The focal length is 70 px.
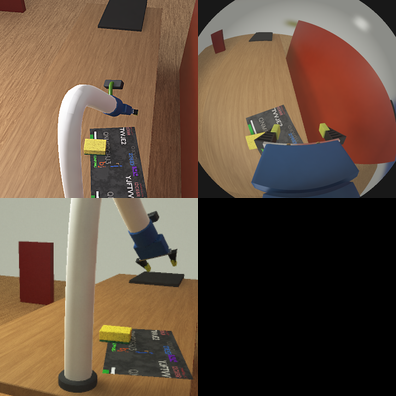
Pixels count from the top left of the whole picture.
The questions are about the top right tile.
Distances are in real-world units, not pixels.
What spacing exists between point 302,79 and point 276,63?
0.438 meters

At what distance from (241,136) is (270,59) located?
616mm

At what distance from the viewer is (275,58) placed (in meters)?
0.571

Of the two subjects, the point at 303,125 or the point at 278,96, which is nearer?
the point at 303,125

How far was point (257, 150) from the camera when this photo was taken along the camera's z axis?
24.6cm

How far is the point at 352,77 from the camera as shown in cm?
32.1

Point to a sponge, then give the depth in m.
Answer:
(251, 140), 0.232 m

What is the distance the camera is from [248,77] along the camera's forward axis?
15.78 inches

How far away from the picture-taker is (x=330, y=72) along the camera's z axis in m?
0.481

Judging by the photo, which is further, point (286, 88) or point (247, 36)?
point (247, 36)

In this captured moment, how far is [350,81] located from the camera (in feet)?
1.109

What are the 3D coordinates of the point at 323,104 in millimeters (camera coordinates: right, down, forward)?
(227, 44, 588)

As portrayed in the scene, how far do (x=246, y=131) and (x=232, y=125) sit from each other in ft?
0.291

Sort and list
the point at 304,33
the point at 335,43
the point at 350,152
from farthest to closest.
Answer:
the point at 304,33
the point at 335,43
the point at 350,152

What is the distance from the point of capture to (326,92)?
1.804 feet

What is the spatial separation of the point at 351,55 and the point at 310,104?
2.003ft

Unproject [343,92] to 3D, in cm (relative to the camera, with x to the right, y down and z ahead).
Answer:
(29.8, -4.4, 39.9)

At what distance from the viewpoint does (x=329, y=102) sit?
0.522m
